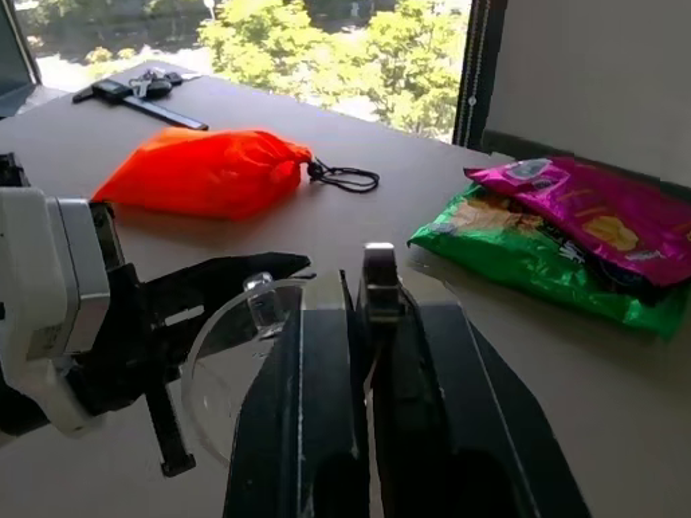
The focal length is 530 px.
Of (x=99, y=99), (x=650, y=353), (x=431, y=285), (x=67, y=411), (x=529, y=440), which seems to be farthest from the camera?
(x=99, y=99)

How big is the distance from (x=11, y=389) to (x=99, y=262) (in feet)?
0.251

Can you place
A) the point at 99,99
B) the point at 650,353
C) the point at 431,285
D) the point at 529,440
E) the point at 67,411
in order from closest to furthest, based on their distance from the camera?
the point at 529,440, the point at 431,285, the point at 67,411, the point at 650,353, the point at 99,99

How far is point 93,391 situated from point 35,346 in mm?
39

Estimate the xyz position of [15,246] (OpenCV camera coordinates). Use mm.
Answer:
(-101, -4, 157)

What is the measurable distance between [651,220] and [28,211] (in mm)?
442

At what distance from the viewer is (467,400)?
0.065m

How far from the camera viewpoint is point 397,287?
0.080 m

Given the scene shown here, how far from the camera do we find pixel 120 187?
49.3 cm

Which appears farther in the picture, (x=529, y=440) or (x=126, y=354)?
(x=126, y=354)

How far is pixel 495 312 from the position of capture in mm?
416

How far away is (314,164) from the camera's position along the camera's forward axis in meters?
0.535

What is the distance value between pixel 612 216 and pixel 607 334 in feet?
0.323

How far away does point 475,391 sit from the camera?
66 mm

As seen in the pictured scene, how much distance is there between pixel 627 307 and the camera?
1.282 ft

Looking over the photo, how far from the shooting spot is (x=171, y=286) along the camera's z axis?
209 mm

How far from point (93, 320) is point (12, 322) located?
0.079 feet

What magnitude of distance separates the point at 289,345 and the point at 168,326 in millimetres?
150

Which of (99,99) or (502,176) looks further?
(99,99)

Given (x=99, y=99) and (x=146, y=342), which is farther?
(x=99, y=99)

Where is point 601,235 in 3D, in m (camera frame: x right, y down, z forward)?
(0.197, -0.017, 0.419)

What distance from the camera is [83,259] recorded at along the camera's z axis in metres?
0.167

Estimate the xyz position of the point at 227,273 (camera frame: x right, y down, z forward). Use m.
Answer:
(-0.049, 0.007, 0.219)
